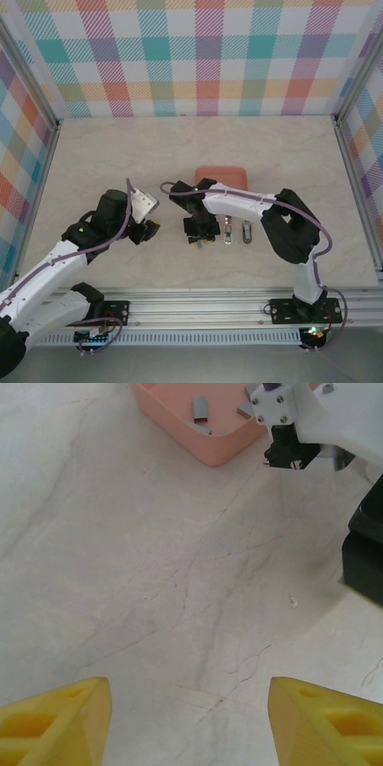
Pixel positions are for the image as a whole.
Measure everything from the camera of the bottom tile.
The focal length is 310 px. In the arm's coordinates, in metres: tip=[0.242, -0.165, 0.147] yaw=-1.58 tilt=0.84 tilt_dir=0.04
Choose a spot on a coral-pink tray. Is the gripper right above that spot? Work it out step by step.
Coral-pink tray: at (184, 439)
Going straight down, the gripper lands at: (199, 697)
Error right in the picture ≈ -0.008 m
Error up in the picture ≈ 0.205 m
Picture right, in the arm's axes = (cos(yaw), sin(yaw)) = (cos(-1.58), sin(-1.58)) = (-0.009, -1.000)
Picture up, in the arm's axes = (-sin(yaw), cos(yaw)) = (1.000, -0.009)
Move = error right × picture right + error up × picture up = -0.008 × (-0.009, -1.000) + 0.205 × (1.000, -0.009) = (0.205, 0.006) m
New position = tip + move = (0.242, -0.165) + (0.205, 0.006) = (0.447, -0.159) m
Distance to move = √(0.205² + 0.006²) = 0.205 m
Lined up (within 0.02 m)? 0.205 ≥ 0.02, so no
